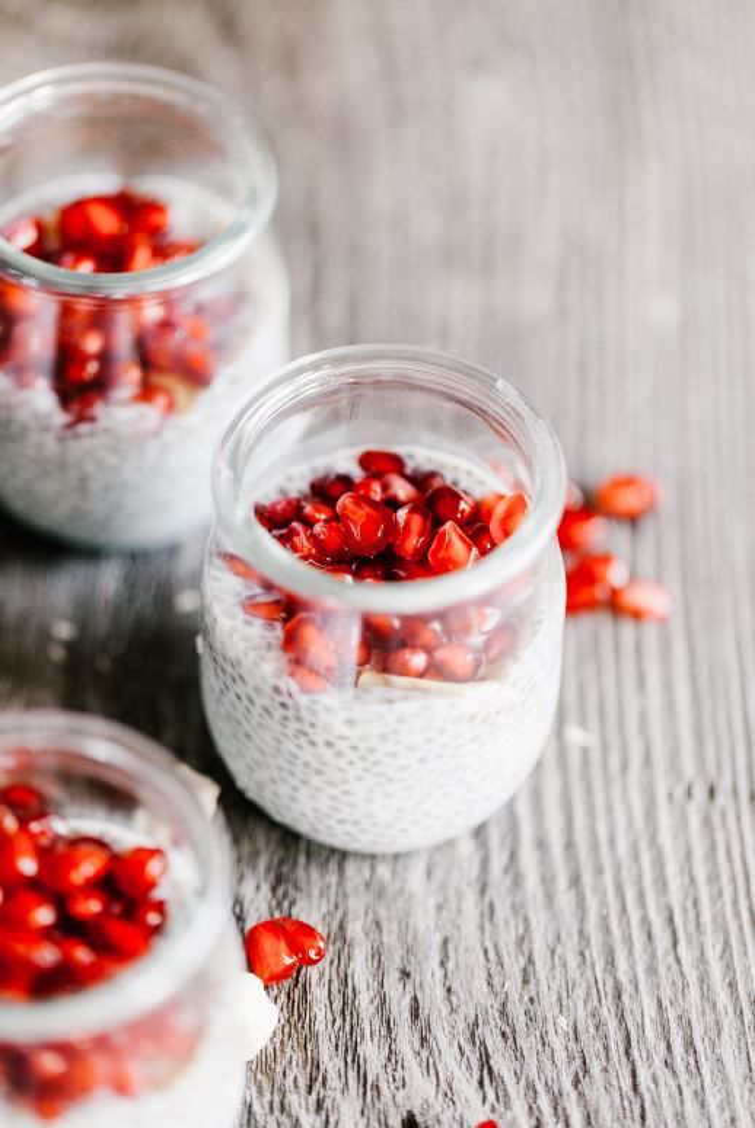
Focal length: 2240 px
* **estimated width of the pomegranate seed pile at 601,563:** 22 millimetres
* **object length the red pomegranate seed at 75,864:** 13 millimetres
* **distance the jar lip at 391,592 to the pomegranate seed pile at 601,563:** 112 millimetres
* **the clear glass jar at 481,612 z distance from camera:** 399 millimetres
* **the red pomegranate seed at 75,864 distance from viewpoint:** 377 millimetres
